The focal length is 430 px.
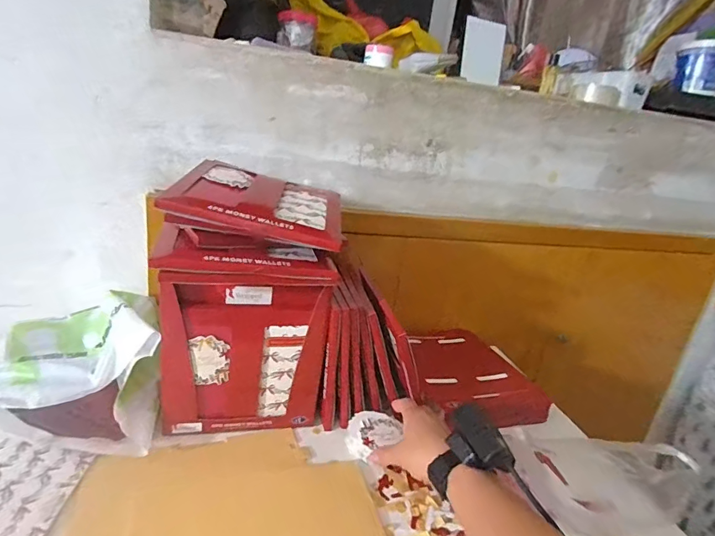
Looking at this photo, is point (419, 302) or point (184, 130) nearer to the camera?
point (184, 130)

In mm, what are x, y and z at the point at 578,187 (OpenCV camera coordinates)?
(463, -171, 921)

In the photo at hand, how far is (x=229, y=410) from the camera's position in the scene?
1.852ft

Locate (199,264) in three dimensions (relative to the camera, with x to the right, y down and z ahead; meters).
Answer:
(-0.165, -0.003, 0.437)

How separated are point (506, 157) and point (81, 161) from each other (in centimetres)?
75.2

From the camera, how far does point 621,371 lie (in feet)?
4.054

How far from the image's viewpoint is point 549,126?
850 mm

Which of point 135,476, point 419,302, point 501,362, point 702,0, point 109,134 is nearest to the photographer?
point 135,476

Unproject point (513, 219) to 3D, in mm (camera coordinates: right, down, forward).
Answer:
(318, -99, 889)

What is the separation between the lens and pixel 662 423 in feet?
4.163

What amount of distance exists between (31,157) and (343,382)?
587 millimetres

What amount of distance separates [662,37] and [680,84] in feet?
1.746

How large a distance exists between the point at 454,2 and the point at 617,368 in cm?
117.0

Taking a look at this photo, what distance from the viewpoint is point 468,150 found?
0.823m

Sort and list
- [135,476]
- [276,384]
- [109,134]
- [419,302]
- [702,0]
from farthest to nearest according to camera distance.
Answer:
1. [702,0]
2. [419,302]
3. [109,134]
4. [276,384]
5. [135,476]

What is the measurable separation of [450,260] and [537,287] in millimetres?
253

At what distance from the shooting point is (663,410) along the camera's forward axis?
1259 mm

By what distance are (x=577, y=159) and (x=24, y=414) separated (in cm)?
101.5

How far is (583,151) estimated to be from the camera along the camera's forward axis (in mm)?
895

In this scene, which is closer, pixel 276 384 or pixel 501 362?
pixel 276 384

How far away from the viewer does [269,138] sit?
0.715 m

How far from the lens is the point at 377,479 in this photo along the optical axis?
54.2cm

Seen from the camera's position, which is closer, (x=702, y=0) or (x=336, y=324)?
(x=336, y=324)
